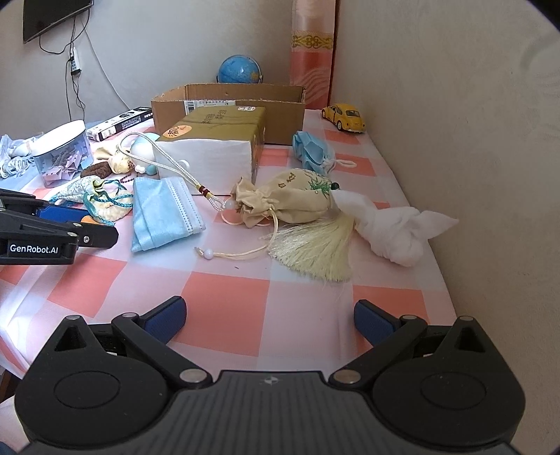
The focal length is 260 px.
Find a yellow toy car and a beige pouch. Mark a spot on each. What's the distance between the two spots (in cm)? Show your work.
Yellow toy car: at (345, 116), depth ≈ 40.8 cm
Beige pouch: at (298, 195), depth ≈ 19.3 cm
Gap in the image plane ≈ 21.4 cm
Depth gap = 40.8 - 19.3 = 21.5 cm
Straight-line distance = √(gap in the image plane² + depth gap²) = √(21.4² + 21.5²) = 30.3 cm
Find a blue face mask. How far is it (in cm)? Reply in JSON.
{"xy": [166, 212], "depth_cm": 18.7}
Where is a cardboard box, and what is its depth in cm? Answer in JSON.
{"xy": [284, 103], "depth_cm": 30.7}
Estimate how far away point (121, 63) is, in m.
1.058
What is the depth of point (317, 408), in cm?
4.6
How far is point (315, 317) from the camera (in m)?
0.151
